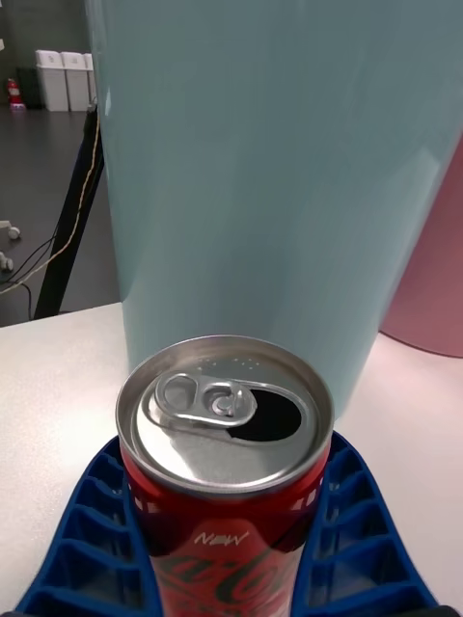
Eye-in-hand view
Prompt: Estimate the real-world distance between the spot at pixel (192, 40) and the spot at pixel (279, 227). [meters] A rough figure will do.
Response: 0.06 m

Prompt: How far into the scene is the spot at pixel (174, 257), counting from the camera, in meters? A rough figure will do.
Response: 0.14 m

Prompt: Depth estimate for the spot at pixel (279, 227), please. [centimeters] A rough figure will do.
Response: 12 cm

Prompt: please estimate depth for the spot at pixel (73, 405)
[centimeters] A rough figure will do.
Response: 22 cm

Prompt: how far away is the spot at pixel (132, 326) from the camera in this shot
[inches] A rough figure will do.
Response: 8 in

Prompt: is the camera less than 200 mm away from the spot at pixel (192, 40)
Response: yes

